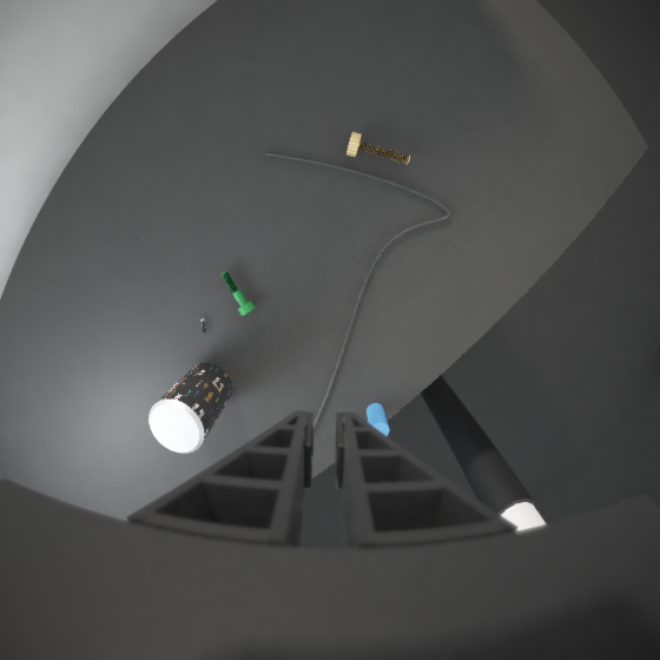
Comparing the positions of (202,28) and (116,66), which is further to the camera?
(116,66)

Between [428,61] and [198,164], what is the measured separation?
0.322 meters

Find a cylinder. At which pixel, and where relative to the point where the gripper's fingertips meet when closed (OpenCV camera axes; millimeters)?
(377, 417), offset (60, 70, 287)

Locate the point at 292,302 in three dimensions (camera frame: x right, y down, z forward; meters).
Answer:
(-0.045, -0.033, 0.412)

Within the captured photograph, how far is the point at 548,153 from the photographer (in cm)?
35.6

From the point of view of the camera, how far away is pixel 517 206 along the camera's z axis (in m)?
0.377

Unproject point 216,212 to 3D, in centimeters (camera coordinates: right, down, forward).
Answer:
(-13.8, -14.3, 38.5)

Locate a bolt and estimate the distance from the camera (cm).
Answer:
(238, 295), 39.6 cm

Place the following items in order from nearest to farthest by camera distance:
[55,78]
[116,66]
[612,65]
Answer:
[55,78], [116,66], [612,65]

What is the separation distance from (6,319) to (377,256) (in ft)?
2.105

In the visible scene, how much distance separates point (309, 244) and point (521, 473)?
61.88 inches

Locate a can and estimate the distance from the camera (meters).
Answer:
(191,408), 0.320 meters

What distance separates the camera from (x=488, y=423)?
4.260ft

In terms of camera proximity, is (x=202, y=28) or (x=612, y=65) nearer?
(x=202, y=28)

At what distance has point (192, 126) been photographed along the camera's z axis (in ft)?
1.169

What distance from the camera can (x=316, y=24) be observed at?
319 mm

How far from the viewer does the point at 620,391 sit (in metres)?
1.271

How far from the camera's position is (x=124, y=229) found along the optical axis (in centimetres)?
38.8

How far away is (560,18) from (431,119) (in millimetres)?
1569

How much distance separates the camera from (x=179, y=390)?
339 mm
